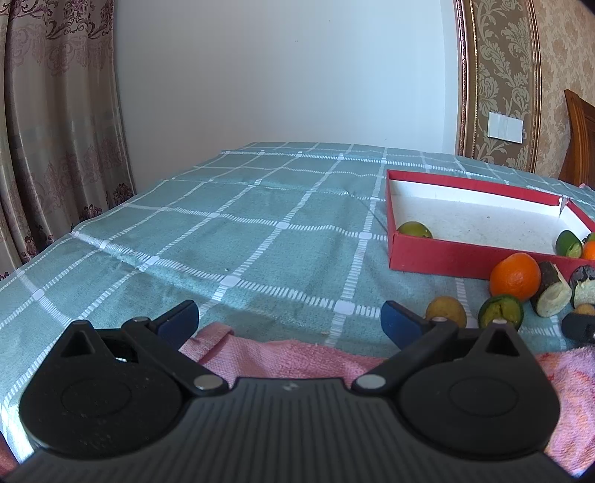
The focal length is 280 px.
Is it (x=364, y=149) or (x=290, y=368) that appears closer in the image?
(x=290, y=368)

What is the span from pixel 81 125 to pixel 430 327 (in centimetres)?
106.3

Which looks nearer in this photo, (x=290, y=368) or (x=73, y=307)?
(x=290, y=368)

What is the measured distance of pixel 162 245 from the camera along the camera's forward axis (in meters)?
0.264

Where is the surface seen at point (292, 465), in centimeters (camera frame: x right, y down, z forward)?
(0.0, 4.0, 3.5)

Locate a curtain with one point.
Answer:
[56, 130]

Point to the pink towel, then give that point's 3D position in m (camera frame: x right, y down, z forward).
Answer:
(283, 357), at (-0.003, 0.061, 0.130)

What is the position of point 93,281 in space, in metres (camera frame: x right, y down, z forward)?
(-0.184, 0.044, 0.210)

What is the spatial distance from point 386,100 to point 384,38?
8.68 inches

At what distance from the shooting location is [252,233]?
28.2cm

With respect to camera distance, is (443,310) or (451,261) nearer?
(443,310)

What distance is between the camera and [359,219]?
299 millimetres

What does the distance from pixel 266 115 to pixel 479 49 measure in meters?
0.774

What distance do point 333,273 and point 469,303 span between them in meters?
0.113

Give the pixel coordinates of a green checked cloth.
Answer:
[260, 230]

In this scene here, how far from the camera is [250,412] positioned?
0.050 m

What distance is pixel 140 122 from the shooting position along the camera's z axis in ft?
2.891

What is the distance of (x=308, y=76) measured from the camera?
78.8 cm

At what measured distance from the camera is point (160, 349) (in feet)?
0.241

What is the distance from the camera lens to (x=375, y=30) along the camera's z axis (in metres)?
0.687
